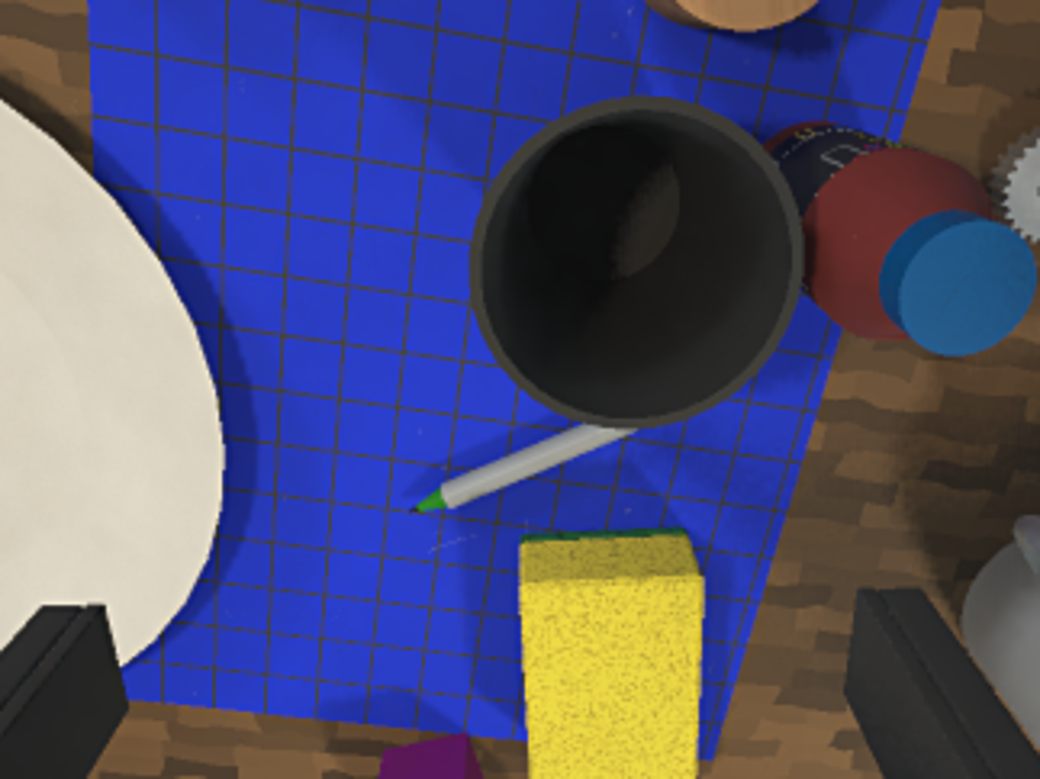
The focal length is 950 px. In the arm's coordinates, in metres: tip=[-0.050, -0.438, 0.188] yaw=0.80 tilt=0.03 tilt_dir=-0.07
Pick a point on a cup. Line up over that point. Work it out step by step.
Cup: at (635, 262)
Going straight down, the gripper lands at: (500, 351)
Error right in the image ≈ 0.045 m
Error up in the image ≈ -0.001 m
Image right, in the arm's axes = (cos(yaw), sin(yaw)) = (cos(0.80), sin(0.80)) = (0.697, 0.717)
Image up, in the arm's axes = (-sin(yaw), cos(yaw)) = (-0.717, 0.697)
Move = error right · image right + error up · image up = 0.045 · (0.697, 0.717) + (-0.001) · (-0.717, 0.697) = (0.032, 0.032) m
Goal = tip + move = (-0.050, -0.438) + (0.032, 0.032) = (-0.018, -0.406) m
Length of the move = √(0.032² + 0.032²) = 0.045 m
Lined up before moving (within 0.02 m)? 0.045 ≥ 0.02, so no
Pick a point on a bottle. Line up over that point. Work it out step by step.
Bottle: at (903, 239)
Going straight down, the gripper lands at: (500, 351)
Error right in the image ≈ 0.092 m
Error up in the image ≈ 0.028 m
Image right, in the arm's axes = (cos(yaw), sin(yaw)) = (cos(0.80), sin(0.80)) = (0.697, 0.717)
Image up, in the arm's axes = (-sin(yaw), cos(yaw)) = (-0.717, 0.697)
Move = error right · image right + error up · image up = 0.092 · (0.697, 0.717) + 0.028 · (-0.717, 0.697) = (0.044, 0.085) m
Goal = tip + move = (-0.050, -0.438) + (0.044, 0.085) = (-0.006, -0.353) m
Length of the move = √(0.044² + 0.085²) = 0.096 m
Lined up before moving (within 0.02 m)? 0.096 ≥ 0.02, so no
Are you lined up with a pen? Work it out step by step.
Pen: at (520, 465)
Going straight down, the gripper lands at: (500, 351)
Error right in the image ≈ 0.002 m
Error up in the image ≈ -0.074 m
Image right, in the arm's axes = (cos(yaw), sin(yaw)) = (cos(0.80), sin(0.80)) = (0.697, 0.717)
Image up, in the arm's axes = (-sin(yaw), cos(yaw)) = (-0.717, 0.697)
Move = error right · image right + error up · image up = 0.002 · (0.697, 0.717) + (-0.074) · (-0.717, 0.697) = (0.054, -0.050) m
Goal = tip + move = (-0.050, -0.438) + (0.054, -0.050) = (0.004, -0.488) m
Length of the move = √(0.054² + (-0.050)²) = 0.074 m
Lined up (within 0.02 m)? 0.074 ≥ 0.02, so no
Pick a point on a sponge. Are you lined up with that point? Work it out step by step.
Sponge: at (610, 661)
Going straight down, the gripper lands at: (500, 351)
Error right in the image ≈ 0.033 m
Error up in the image ≈ -0.142 m
Image right, in the arm's axes = (cos(yaw), sin(yaw)) = (cos(0.80), sin(0.80)) = (0.697, 0.717)
Image up, in the arm's axes = (-sin(yaw), cos(yaw)) = (-0.717, 0.697)
Move = error right · image right + error up · image up = 0.033 · (0.697, 0.717) + (-0.142) · (-0.717, 0.697) = (0.125, -0.075) m
Goal = tip + move = (-0.050, -0.438) + (0.125, -0.075) = (0.075, -0.513) m
Length of the move = √(0.125² + (-0.075)²) = 0.146 m
Lined up (within 0.02 m)? 0.146 ≥ 0.02, so no
